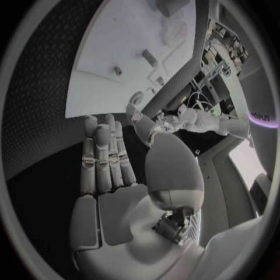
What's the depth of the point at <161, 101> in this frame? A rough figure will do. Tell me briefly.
60 cm, roughly.

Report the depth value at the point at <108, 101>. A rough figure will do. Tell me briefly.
Close to 22 cm.

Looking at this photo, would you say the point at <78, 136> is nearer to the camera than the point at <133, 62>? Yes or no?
No.

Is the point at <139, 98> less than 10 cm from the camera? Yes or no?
No.

